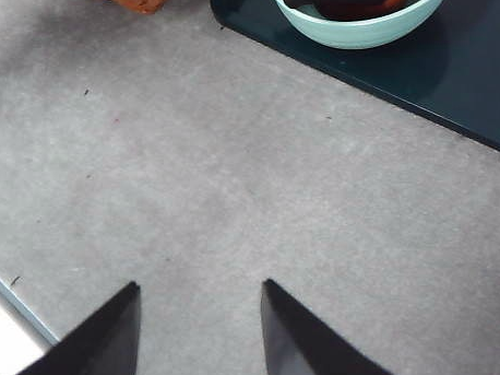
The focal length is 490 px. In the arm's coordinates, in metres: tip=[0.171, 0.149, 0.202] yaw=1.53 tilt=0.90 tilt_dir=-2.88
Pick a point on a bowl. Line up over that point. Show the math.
Bowl: pixel (365, 27)
Spot straight below the gripper: (309, 374)
Offset right in the picture ≈ 0.058 m
Offset up in the picture ≈ 0.179 m
Picture right, in the arm's axes = (cos(yaw), sin(yaw)) = (cos(1.53), sin(1.53)) = (0.041, 0.999)
Picture up, in the arm's axes = (-sin(yaw), cos(yaw)) = (-0.999, 0.041)
Move = offset right × picture right + offset up × picture up = 0.058 × (0.041, 0.999) + 0.179 × (-0.999, 0.041) = (-0.176, 0.065) m
Goal = tip + move = (0.171, 0.149) + (-0.176, 0.065) = (-0.005, 0.214) m
Distance to move = √((-0.176)² + 0.065²) = 0.188 m
Lined up to begin with (within 0.02 m)? 0.188 ≥ 0.02, so no
